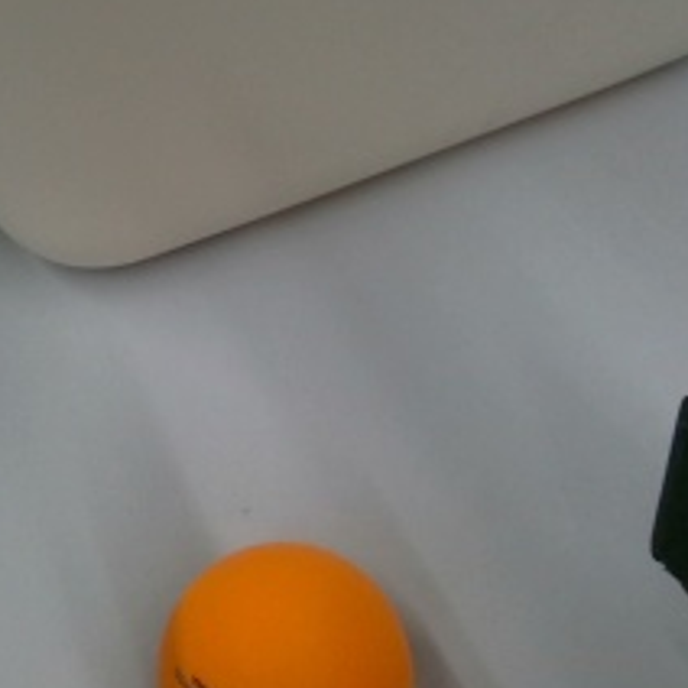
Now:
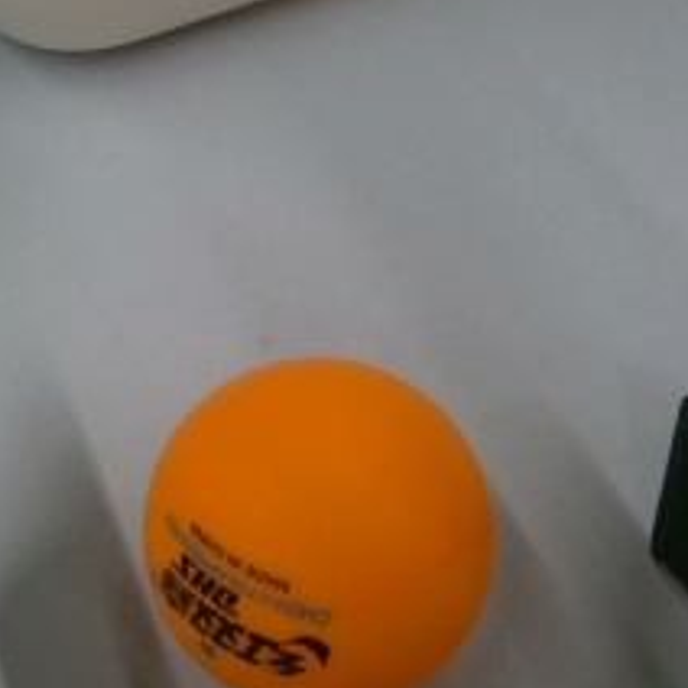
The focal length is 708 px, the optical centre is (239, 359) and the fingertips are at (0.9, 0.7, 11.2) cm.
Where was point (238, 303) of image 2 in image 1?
[229, 476]
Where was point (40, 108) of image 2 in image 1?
[67, 313]
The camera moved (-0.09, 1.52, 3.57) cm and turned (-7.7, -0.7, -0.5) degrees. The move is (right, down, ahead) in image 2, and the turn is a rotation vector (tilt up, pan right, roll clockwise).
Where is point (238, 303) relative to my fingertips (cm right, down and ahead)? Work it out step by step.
Match in image 1: (229, 476)
Lens distortion: small
With the camera's turn undone = (229, 476) rotated by (7.7, 0.7, 0.5) degrees = (237, 380)
Parallax in y = 380 - 303 = 77 px
Pixels from centre = 380 - 359 = 21 px
Depth = (focal length × move down - pixels from centre × move ahead) / parallax = (708 × 1.52 - 21 × 3.57) / 77 = (1076.16 - 74.97) / 77 = 1001.19 / 77 = 13.0 cm
Right of the camera = (x - centre x) × depth / focal length = (238 - 239) × 13.0 / 708 = 0.0 cm
Down from the camera = (y - centre y) × depth / focal length = (303 - 359) × 13.0 / 708 = -1.0 cm
Offset = (right, down, depth) - fingertips = (0.0, -1.0, 13.0) - (0.9, 0.7, 11.2) = (-0.9, -1.7, 1.8) cm
Between the fingers? no
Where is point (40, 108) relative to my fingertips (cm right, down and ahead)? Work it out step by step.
Match in image 1: (67, 313)
Lens distortion: small
With the camera's turn undone = (67, 313) rotated by (7.7, 0.7, 0.5) degrees = (74, 215)
Parallax in y = 215 - 108 = 107 px
Pixels from centre = 215 - 359 = -144 px
Depth = (focal length × move down - pixels from centre × move ahead) / parallax = (708 × 1.52 - (-144) × 3.57) / 107 = (1076.16 - (-514.08)) / 107 = 1590.24 / 107 = 14.9 cm
Right of the camera = (x - centre x) × depth / focal length = (40 - 239) × 14.9 / 708 = -4.2 cm
Down from the camera = (y - centre y) × depth / focal length = (108 - 359) × 14.9 / 708 = -5.3 cm
Offset = (right, down, depth) - fingertips = (-4.2, -5.3, 14.9) - (0.9, 0.7, 11.2) = (-5.1, -6.0, 3.7) cm
Between the fingers? no
